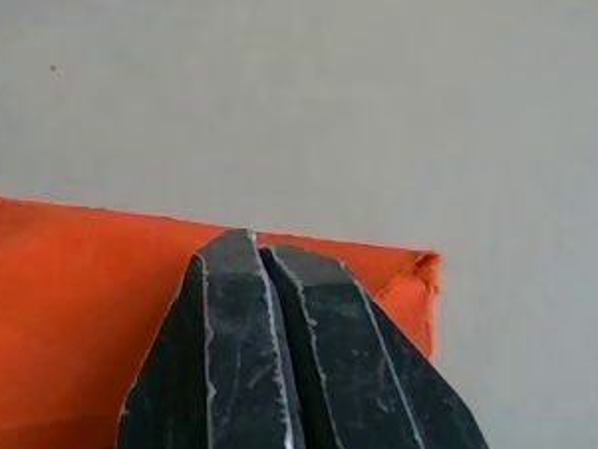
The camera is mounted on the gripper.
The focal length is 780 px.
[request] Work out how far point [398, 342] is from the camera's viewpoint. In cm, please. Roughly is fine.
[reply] 7 cm.
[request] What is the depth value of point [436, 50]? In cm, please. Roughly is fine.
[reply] 15 cm.
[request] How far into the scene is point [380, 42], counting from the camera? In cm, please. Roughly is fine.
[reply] 15 cm.
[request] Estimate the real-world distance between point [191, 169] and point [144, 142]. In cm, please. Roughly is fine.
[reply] 1 cm.
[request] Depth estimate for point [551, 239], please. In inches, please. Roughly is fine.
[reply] 5 in.
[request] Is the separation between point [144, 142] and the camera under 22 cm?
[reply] Yes.
